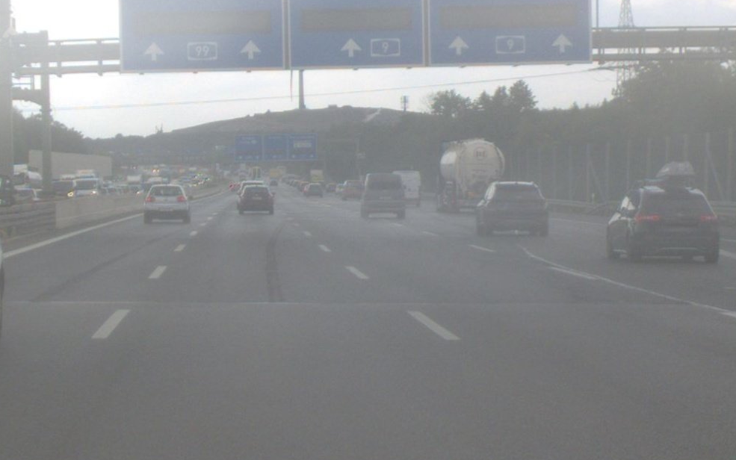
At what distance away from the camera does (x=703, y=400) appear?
17549mm

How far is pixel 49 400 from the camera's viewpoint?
56.4ft

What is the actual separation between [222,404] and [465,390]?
6.54 ft

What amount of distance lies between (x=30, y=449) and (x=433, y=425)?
9.25ft

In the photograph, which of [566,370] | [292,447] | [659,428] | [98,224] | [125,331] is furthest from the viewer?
[98,224]

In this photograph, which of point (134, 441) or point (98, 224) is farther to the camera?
point (98, 224)

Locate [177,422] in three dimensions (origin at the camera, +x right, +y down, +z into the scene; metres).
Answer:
(-1.18, 1.19, 15.93)

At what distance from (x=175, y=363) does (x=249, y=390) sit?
2.70 metres

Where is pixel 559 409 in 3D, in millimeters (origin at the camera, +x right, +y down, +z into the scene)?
(1250, 1167, 16794)

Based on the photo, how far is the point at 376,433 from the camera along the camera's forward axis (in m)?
15.2

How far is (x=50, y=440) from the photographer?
14570 mm

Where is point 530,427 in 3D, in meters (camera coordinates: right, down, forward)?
(0.98, 1.19, 15.55)

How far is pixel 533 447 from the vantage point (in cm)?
1444

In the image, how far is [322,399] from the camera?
57.3 ft

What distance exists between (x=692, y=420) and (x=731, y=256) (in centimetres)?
3360

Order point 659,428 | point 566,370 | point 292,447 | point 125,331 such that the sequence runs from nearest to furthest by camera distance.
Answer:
point 292,447
point 659,428
point 566,370
point 125,331

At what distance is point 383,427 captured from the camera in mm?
15330

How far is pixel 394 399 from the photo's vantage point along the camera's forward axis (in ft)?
57.0

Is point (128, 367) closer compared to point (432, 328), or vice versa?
point (128, 367)

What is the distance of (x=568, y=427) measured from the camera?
15.4 meters

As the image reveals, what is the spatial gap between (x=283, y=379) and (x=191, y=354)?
9.88 feet

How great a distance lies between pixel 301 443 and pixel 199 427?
1081mm

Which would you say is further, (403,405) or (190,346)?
(190,346)
